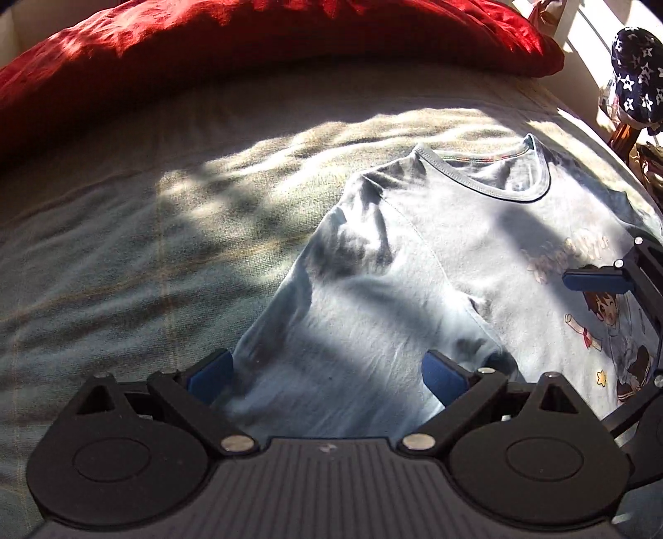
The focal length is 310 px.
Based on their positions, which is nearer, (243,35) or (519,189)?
(519,189)

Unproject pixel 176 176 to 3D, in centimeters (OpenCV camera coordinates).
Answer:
(-14.5, -9.9, 25.8)

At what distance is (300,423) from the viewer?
154mm

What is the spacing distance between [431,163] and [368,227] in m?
0.116

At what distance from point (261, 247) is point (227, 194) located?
0.216ft

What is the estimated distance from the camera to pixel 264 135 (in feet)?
0.960

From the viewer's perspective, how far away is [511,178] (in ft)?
0.929

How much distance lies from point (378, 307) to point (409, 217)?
85 mm

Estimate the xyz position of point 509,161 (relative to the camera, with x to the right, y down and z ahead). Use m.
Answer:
(0.211, -0.138, 0.295)

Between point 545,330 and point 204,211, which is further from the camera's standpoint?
point 204,211

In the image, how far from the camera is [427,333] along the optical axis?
7.18 inches

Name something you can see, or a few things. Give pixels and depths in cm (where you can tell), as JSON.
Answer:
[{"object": "light blue long-sleeved shirt", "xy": [435, 265], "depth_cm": 21.0}, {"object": "grey-green bed sheet", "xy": [124, 249], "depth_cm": 21.0}, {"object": "red duvet", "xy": [249, 46], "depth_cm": 32.5}, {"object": "dark star-patterned cloth", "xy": [638, 71]}]

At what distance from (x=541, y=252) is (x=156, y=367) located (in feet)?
1.023

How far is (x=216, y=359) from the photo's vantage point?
12.6cm

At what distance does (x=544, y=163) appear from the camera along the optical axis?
0.302 m

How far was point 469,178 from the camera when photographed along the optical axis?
0.885 feet

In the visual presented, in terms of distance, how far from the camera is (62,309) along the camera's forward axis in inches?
6.93
